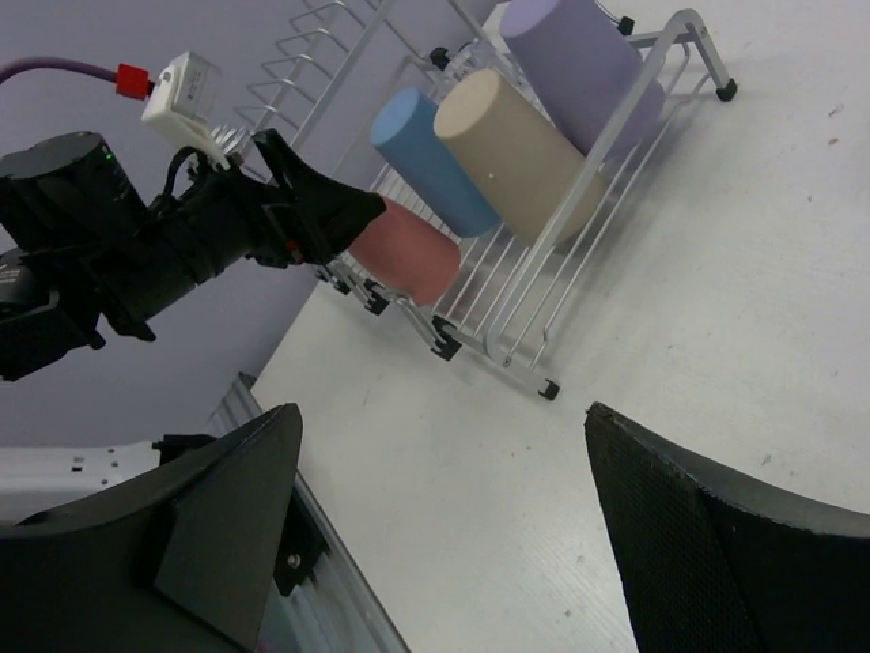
Q1. Should a rope on the lilac tumbler at (581, 67) be pulled rightwards to centre it in the frame? Answer in JSON.
A1. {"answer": "no"}

Q2. Is a small rightward camera yaw a good way to centre the lilac tumbler at (581, 67)? Answer in JSON.
A2. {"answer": "yes"}

